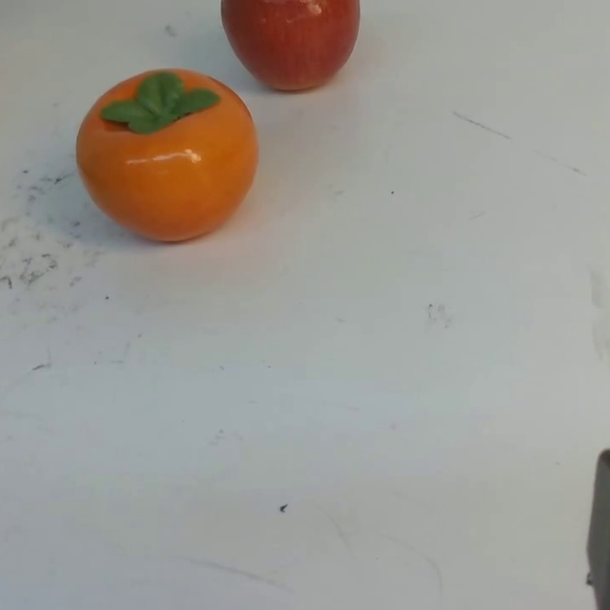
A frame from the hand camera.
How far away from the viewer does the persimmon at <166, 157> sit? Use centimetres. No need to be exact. 33 centimetres
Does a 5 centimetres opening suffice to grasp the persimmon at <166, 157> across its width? No
